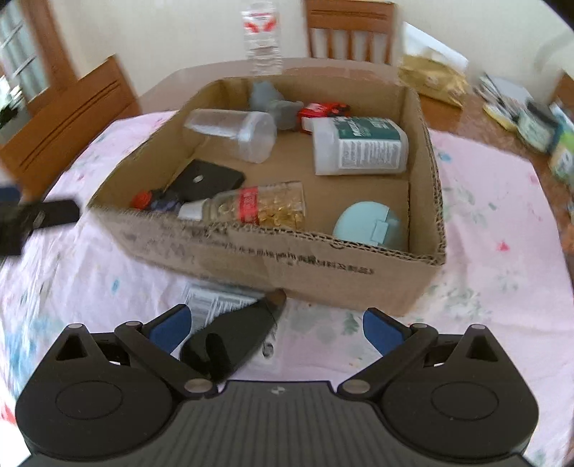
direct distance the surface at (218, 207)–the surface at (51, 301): 23.3 centimeters
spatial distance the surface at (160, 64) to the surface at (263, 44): 124.7 centimeters
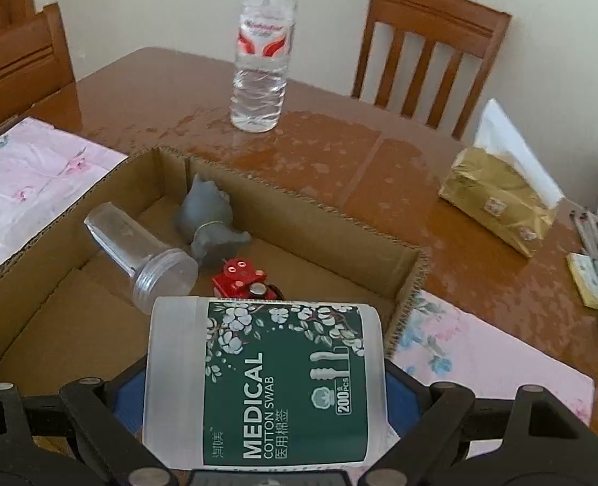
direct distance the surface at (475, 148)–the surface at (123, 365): 41.4 centimeters
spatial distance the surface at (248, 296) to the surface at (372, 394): 14.5 centimeters
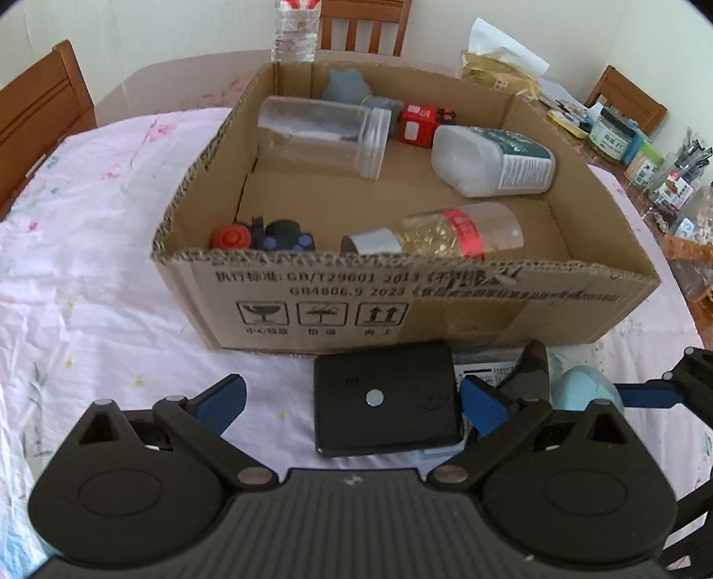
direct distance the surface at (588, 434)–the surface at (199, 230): 16.2 centimeters
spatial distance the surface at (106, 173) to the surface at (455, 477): 34.5 centimeters
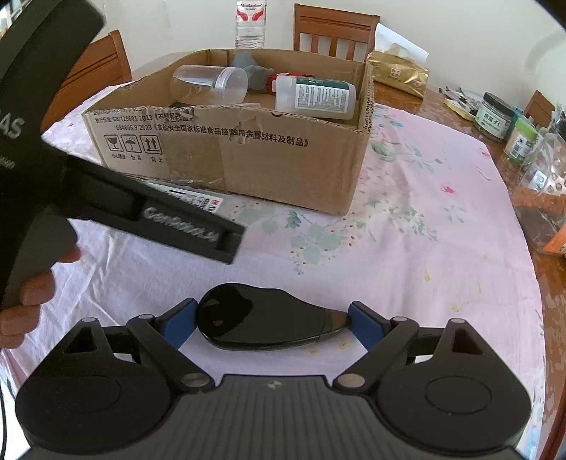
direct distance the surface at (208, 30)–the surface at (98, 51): 87.4 centimeters
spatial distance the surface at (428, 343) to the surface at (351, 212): 13.7 centimeters
